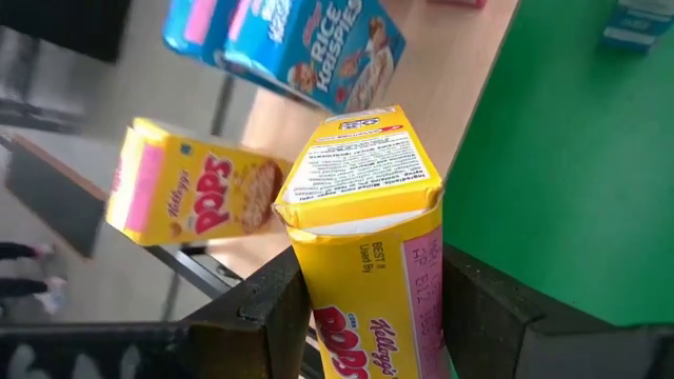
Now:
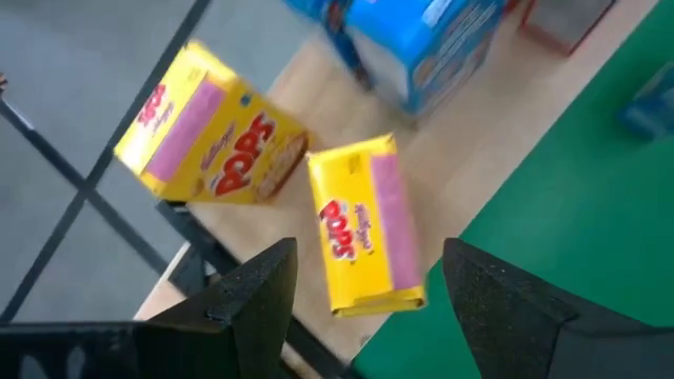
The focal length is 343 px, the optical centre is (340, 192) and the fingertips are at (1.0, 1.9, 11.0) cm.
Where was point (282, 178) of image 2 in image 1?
[267, 206]
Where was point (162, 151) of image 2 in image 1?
[132, 208]
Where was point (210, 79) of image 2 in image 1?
[148, 142]
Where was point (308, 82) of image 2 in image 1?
[270, 118]
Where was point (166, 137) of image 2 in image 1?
[132, 197]
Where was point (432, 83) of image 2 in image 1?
[334, 84]
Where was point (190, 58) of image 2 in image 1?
[135, 132]
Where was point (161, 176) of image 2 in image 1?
[134, 228]
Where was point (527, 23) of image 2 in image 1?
out of view
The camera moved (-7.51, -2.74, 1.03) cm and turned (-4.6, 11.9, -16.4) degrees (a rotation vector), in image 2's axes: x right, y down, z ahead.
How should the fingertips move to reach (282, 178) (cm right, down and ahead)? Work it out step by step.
Same point in image 1: (267, 206)
Lens distortion: small
Corrected for the turn = (267, 206) rotated by (4.6, -11.9, 16.4) degrees = (192, 145)
Parallax in x = 192 - 282 = -90 px
Pixels from centre = 192 - 340 = -148 px
Depth = (focal length * move right - pixels from centre * move ahead) / parallax = (343 * (-7.51) - (-148) * 1.03) / (-90) = (-2575.93 - (-152.44)) / (-90) = -2423.49 / (-90) = 26.9 cm
Right of the camera = (x - centre x) * depth / focal length = (282 - 340) * 26.9 / 343 = -4.5 cm
Down from the camera = (y - centre y) * depth / focal length = (178 - 192) * 26.9 / 343 = -1.1 cm
From the fingertips = (right, down, depth) - fingertips = (-4.5, -1.1, 26.9) - (1.0, 1.9, 11.0) = (-5.5, -3.0, 15.9) cm
Between the fingers? no
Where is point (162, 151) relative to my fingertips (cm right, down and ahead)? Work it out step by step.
Same point in image 1: (132, 208)
Lens distortion: small
Corrected for the turn = (132, 208) rotated by (4.6, -11.9, 16.4) degrees = (27, 100)
Parallax in x = 27 - 162 = -135 px
Pixels from centre = 27 - 340 = -313 px
Depth = (focal length * move right - pixels from centre * move ahead) / parallax = (343 * (-7.51) - (-313) * 1.03) / (-135) = (-2575.93 - (-322.39)) / (-135) = -2253.54 / (-135) = 16.7 cm
Right of the camera = (x - centre x) * depth / focal length = (162 - 340) * 16.7 / 343 = -8.7 cm
Down from the camera = (y - centre y) * depth / focal length = (151 - 192) * 16.7 / 343 = -2.0 cm
From the fingertips = (right, down, depth) - fingertips = (-8.7, -2.0, 16.7) - (1.0, 1.9, 11.0) = (-9.7, -3.9, 5.7) cm
Between the fingers? no
